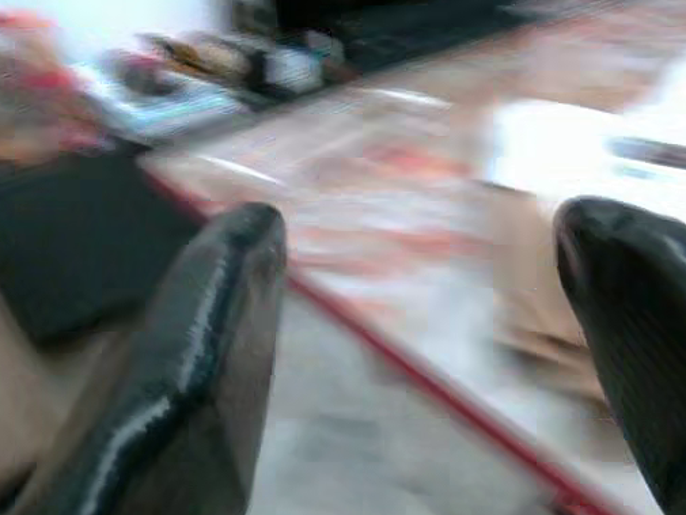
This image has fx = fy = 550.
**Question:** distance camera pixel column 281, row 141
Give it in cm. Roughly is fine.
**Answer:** about 48 centimetres

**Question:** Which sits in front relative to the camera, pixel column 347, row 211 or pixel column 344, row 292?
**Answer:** pixel column 344, row 292

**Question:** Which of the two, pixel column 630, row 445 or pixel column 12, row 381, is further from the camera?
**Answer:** pixel column 12, row 381

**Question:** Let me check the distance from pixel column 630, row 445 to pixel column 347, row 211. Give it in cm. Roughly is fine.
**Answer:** about 27 centimetres

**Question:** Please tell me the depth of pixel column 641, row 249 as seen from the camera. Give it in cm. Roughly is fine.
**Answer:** about 7 centimetres

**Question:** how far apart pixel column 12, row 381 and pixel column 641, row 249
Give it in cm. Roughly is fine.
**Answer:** about 108 centimetres

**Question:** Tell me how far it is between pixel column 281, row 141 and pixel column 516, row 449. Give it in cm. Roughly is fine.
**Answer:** about 35 centimetres

